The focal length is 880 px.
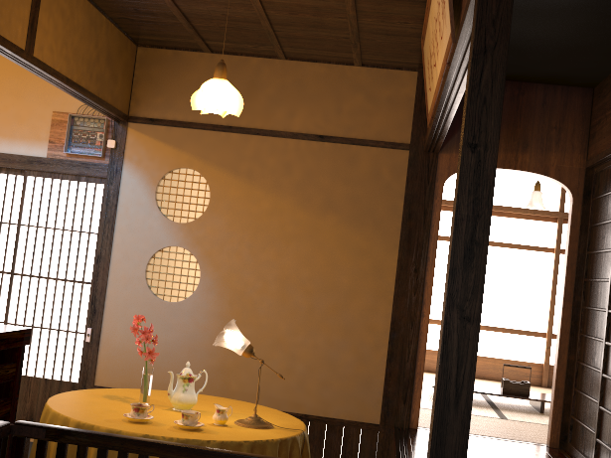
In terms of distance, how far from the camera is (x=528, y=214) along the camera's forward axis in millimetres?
10478

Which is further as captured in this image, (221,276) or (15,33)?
(221,276)

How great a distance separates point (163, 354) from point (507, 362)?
206 inches

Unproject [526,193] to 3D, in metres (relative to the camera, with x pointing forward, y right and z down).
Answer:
(14.87, 3.70, -0.60)

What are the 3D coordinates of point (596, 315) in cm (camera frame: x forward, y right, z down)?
(589, 193, 57)

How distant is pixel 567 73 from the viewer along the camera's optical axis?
6033 millimetres

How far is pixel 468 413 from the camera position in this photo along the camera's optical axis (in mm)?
2535

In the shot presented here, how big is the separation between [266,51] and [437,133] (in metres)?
1.57

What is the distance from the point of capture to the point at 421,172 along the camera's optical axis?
21.2 feet

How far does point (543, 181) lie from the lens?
48.8 feet

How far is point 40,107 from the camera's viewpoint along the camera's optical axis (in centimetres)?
676

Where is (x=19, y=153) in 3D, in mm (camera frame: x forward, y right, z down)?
(6752, -2212, -584)

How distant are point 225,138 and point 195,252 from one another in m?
0.89

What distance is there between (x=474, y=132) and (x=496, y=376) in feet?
27.3

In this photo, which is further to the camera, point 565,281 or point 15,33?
point 565,281

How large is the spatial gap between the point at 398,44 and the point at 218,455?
12.8ft

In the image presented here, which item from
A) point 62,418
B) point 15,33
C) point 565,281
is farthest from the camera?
point 565,281

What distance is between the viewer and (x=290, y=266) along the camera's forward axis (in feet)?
21.4

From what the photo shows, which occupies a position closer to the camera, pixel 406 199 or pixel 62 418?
pixel 62 418

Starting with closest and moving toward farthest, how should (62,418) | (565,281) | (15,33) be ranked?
(62,418)
(15,33)
(565,281)

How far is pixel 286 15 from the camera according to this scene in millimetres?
5471

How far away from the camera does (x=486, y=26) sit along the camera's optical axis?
8.50 ft

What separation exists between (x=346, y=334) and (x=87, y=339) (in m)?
1.94
